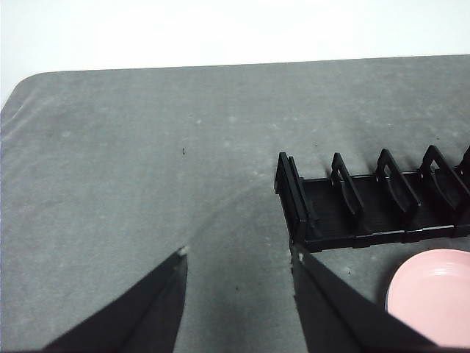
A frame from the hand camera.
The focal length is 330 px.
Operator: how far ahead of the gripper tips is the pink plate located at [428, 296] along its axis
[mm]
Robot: 221 millimeters.
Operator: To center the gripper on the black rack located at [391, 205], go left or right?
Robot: Right.
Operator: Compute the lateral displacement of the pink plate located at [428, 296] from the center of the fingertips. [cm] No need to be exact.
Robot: Right 22 centimeters.
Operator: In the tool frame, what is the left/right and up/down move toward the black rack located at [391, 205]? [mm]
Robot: Right 215 millimeters, down 136 millimeters.
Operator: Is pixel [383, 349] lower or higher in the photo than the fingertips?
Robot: Lower.
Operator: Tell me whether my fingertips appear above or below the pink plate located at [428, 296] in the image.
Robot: Above.
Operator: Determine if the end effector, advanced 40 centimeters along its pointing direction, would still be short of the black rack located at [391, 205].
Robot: No.
